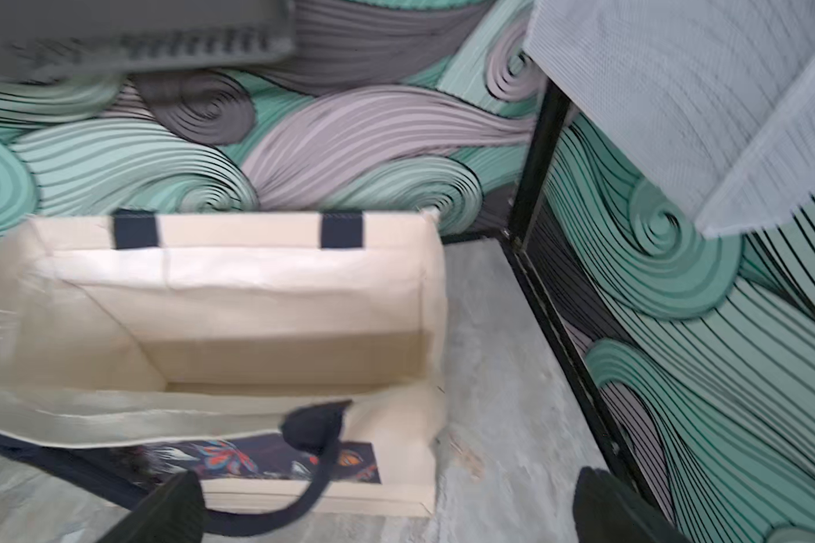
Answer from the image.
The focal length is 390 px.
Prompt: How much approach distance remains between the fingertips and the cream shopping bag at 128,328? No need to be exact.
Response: about 26 cm

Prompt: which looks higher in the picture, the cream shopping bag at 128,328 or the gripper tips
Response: the cream shopping bag at 128,328

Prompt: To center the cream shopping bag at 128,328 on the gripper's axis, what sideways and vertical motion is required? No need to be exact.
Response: 25 cm left, then 13 cm down

